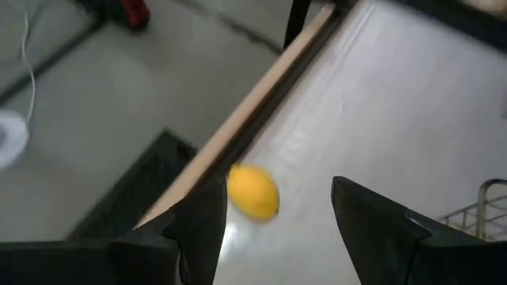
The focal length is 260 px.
The scene depth at the lemon is 0.278 metres.
To line the gripper up with the lemon, it needs to move 0.015 metres to the left.
